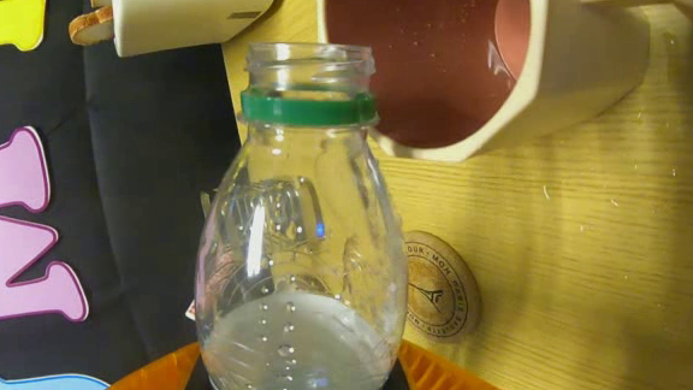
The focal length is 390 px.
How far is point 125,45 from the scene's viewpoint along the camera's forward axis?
349 millimetres

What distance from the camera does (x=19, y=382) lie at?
1.473 ft

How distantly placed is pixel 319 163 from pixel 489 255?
184 millimetres

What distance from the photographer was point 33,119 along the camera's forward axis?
489 mm

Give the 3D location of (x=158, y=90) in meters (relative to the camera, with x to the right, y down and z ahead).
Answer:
(-0.313, -0.202, 0.588)

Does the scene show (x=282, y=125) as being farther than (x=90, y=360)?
No

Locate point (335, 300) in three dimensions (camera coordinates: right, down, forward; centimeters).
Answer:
(-0.2, 2.9, 9.3)

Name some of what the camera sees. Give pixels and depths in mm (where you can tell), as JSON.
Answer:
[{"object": "cup", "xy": [582, 48], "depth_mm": 79}, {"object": "light wooden table", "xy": [653, 254]}, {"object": "round wooden coaster", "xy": [445, 287], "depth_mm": 271}, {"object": "clear plastic bottle", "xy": [298, 254]}]

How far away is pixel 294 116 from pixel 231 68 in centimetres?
50.6

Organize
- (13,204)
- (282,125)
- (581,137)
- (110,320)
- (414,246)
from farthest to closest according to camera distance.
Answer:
(110,320) → (13,204) → (414,246) → (581,137) → (282,125)

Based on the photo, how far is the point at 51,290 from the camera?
49.7 cm

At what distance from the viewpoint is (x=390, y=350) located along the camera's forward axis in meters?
0.11

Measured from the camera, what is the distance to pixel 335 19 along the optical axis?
123 millimetres

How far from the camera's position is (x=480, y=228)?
0.783ft

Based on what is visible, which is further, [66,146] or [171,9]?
[66,146]

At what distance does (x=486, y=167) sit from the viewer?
0.729 feet

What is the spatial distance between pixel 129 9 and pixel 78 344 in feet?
1.99
